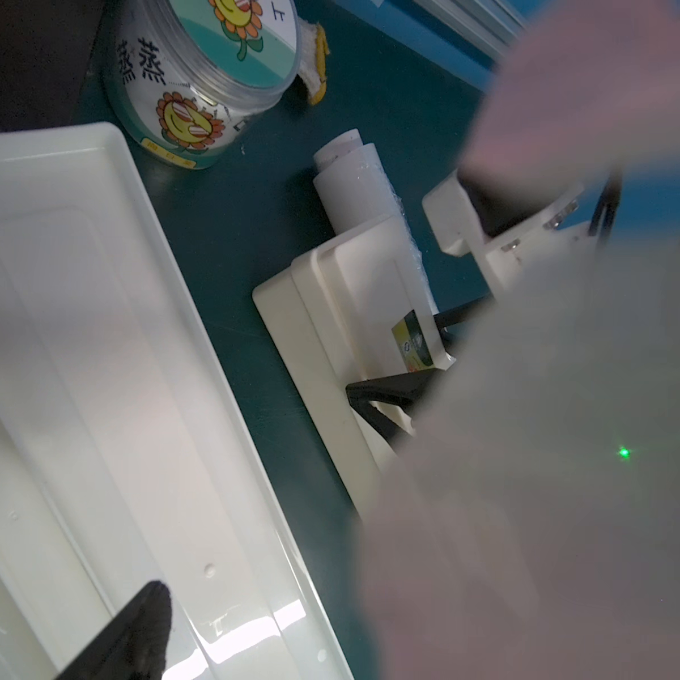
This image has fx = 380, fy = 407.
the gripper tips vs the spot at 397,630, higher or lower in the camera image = higher
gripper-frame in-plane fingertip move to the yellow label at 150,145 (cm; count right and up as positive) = (-10, 10)
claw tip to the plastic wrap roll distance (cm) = 25
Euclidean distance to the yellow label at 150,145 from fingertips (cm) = 24
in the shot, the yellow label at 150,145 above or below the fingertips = above
